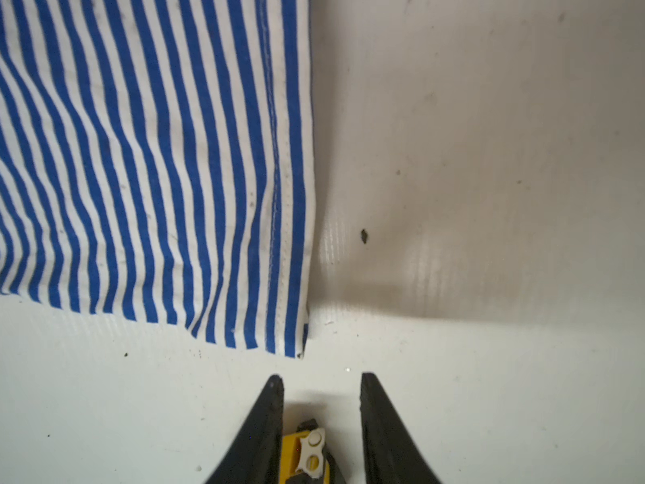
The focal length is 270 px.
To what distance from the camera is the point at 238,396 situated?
14.4 cm

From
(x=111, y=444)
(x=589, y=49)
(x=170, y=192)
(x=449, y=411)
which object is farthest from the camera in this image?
(x=111, y=444)

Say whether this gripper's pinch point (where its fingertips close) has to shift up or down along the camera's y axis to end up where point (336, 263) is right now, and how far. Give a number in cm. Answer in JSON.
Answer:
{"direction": "up", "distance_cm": 4.0}

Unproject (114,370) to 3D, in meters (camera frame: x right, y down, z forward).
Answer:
(-0.113, 0.065, 0.147)

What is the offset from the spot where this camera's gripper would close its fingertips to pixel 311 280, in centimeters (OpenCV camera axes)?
(-0.3, -3.3, 2.0)

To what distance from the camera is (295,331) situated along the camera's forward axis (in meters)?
0.12

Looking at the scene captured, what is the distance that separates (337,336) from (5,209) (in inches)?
6.07

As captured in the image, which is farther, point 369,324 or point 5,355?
point 5,355

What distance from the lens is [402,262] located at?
109mm

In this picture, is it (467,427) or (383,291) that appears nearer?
(383,291)

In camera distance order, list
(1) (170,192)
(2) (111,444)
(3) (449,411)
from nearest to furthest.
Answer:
1. (1) (170,192)
2. (3) (449,411)
3. (2) (111,444)

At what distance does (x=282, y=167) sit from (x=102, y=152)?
0.07 meters

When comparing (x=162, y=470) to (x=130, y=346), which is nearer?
(x=130, y=346)

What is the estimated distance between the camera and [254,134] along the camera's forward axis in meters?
0.10

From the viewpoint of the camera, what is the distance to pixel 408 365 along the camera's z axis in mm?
126

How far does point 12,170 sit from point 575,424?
0.868 ft

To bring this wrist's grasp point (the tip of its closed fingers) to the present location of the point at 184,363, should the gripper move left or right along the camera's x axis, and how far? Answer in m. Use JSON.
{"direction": "left", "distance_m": 0.070}

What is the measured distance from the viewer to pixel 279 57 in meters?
0.09

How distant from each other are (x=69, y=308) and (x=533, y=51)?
0.20 metres

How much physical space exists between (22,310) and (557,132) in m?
0.25

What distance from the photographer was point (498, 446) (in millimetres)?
136

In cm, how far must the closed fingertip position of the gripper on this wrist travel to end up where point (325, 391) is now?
4.7

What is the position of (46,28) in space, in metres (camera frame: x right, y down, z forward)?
(-0.094, -0.068, 0.090)

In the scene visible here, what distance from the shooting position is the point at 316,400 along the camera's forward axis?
0.14 metres

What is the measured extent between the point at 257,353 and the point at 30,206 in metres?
0.12

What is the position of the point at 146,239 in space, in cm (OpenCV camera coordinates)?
(-7.6, -0.1, 11.5)

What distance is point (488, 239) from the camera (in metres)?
0.10
